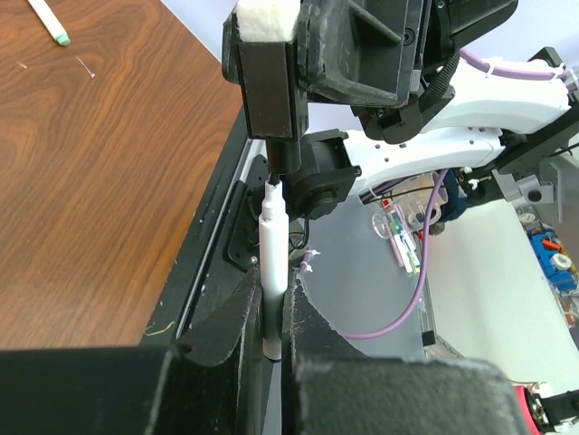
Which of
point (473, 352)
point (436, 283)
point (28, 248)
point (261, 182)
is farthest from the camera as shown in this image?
point (436, 283)

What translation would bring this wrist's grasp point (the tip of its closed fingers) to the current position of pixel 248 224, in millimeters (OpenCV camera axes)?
(-52, -19, 303)

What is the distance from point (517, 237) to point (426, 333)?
80.68 inches

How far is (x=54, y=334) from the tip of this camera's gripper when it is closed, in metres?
0.204

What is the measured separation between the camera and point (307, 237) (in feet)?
1.683

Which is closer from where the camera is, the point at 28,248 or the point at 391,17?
the point at 391,17

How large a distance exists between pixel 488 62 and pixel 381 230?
477 millimetres

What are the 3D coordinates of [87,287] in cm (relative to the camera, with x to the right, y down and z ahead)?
(-16.8, 5.4, 28.2)

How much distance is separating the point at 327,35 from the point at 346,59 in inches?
1.20

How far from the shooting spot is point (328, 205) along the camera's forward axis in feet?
1.288

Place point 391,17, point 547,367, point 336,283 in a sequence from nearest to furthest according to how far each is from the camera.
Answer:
1. point 391,17
2. point 336,283
3. point 547,367

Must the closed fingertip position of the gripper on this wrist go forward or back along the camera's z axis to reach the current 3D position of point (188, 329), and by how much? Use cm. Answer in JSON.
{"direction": "back", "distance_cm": 6.2}

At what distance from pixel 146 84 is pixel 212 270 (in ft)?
0.793

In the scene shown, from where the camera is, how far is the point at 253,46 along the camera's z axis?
2.86 inches

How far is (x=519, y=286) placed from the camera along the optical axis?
2.176 meters

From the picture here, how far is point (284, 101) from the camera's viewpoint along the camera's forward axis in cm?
7.6

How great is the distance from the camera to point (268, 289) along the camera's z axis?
119 mm

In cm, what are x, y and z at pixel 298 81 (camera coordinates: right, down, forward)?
(0.1, -3.0, 7.7)

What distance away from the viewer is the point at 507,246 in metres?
2.354

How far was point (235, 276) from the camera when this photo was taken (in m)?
0.411

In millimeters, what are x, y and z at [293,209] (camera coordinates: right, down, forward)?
(-2, -13, 421)

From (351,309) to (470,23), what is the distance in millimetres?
440

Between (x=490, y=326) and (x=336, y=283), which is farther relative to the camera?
(x=490, y=326)

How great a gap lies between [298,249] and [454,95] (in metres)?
0.288

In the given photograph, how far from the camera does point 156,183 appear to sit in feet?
1.243

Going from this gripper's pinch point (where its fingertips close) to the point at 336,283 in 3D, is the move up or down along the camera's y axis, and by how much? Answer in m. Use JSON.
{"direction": "down", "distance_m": 0.076}

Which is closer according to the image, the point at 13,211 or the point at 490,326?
the point at 13,211
